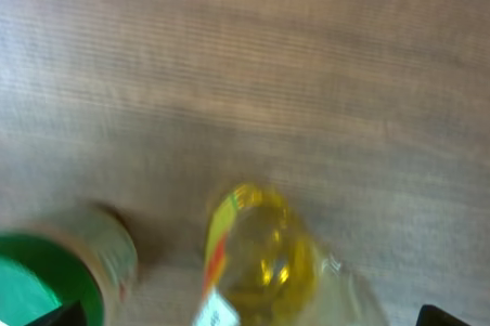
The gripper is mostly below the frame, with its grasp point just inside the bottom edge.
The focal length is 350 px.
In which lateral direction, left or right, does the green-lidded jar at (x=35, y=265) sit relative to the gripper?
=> Left.
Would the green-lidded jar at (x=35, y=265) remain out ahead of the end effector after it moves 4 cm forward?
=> No.
